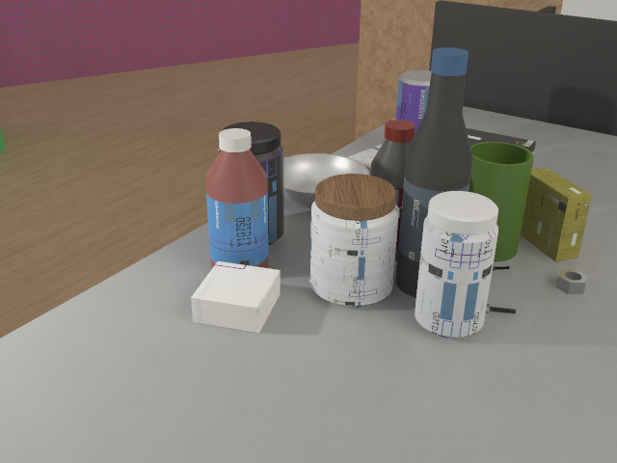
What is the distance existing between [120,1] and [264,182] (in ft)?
12.26

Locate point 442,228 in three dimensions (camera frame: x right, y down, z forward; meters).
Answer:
(0.110, -0.003, 0.571)

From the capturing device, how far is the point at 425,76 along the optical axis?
925mm

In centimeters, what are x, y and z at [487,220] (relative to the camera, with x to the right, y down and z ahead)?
(14.5, -0.9, 56.3)

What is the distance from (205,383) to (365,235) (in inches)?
7.37

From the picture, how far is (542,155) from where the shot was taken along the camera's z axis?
101.0 centimetres

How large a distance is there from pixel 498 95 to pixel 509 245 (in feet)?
1.73

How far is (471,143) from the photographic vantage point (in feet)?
2.80

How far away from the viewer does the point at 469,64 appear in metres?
1.19

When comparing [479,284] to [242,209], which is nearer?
[479,284]

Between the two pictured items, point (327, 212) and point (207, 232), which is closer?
point (327, 212)

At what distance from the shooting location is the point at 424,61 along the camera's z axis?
2584mm

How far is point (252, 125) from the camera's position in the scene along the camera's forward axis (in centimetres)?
73.9

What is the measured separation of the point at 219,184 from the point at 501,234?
297 mm

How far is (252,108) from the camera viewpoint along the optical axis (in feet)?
11.84

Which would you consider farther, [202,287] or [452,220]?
[202,287]

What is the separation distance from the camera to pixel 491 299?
0.67 m

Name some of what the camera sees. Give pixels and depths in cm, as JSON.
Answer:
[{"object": "box", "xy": [236, 296], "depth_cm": 62.1}]
